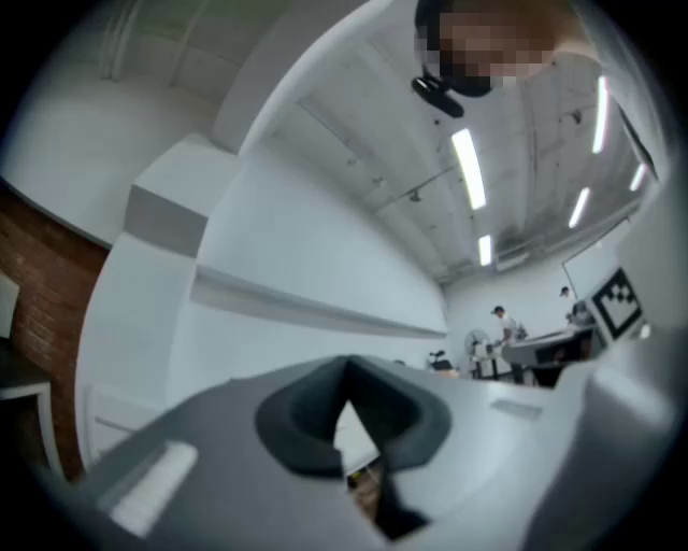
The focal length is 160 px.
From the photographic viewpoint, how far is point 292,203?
1.182 meters

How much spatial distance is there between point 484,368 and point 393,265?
315.8 cm

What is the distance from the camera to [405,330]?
2.170m

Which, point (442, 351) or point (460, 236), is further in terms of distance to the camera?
point (460, 236)

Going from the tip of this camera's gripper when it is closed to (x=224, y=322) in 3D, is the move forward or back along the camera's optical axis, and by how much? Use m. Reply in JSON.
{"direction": "forward", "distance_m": 0.606}

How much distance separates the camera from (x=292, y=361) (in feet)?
3.012

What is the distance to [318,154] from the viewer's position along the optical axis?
5.082ft

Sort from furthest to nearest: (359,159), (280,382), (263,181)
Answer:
(359,159)
(263,181)
(280,382)

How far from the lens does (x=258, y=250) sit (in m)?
0.847

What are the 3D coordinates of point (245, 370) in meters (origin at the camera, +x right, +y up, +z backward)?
(-0.523, -0.499, -0.702)

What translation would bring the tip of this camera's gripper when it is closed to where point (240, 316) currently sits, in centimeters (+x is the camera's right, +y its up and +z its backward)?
(-58.5, -17.2, -67.8)

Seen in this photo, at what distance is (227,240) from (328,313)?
34.33 inches

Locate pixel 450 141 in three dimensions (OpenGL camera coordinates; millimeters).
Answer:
(1290, 1644, -1417)

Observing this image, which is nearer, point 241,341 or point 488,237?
point 241,341

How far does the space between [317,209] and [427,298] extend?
267.5 cm

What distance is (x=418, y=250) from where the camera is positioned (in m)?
3.113

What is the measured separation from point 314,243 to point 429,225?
98.87 inches

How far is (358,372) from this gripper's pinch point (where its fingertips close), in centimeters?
1.6

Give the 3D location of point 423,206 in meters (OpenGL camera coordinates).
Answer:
(1.293, 1.165, -2.412)

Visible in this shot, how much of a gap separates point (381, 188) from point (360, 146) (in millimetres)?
579

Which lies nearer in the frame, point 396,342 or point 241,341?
point 241,341

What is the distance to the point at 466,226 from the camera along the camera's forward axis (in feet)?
9.087

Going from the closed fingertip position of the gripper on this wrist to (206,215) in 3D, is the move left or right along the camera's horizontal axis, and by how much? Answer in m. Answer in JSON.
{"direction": "left", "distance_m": 0.573}

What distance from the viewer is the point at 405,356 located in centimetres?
193.0

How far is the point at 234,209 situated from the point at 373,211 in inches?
74.55

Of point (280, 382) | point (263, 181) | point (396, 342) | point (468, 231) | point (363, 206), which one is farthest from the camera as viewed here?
point (468, 231)

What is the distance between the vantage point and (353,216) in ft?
6.057
